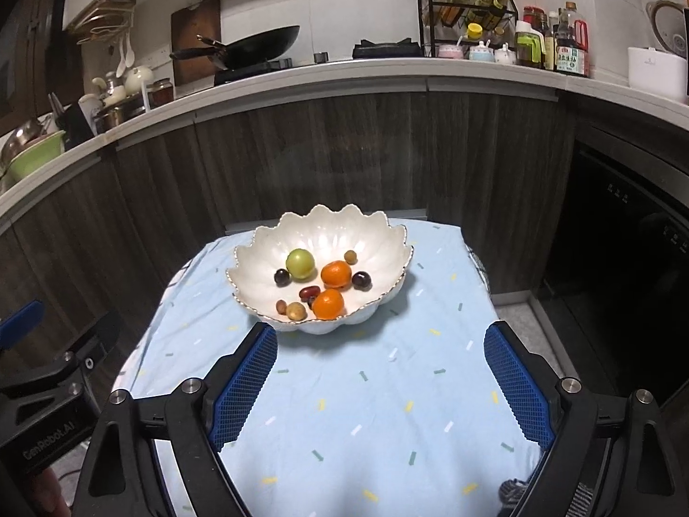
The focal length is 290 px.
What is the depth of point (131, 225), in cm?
73.5
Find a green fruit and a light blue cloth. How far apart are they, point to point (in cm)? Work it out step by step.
Green fruit: pixel (300, 262), depth ≈ 45.2 cm
Light blue cloth: pixel (382, 425), depth ≈ 26.7 cm
Gap in the image plane ≈ 20.7 cm
Depth gap = 45.2 - 26.7 = 18.5 cm
Straight-line distance = √(gap in the image plane² + depth gap²) = √(20.7² + 18.5²) = 27.8 cm
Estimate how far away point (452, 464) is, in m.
0.22
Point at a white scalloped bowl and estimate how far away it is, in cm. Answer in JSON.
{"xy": [324, 232], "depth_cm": 54.1}
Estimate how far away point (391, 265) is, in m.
0.46
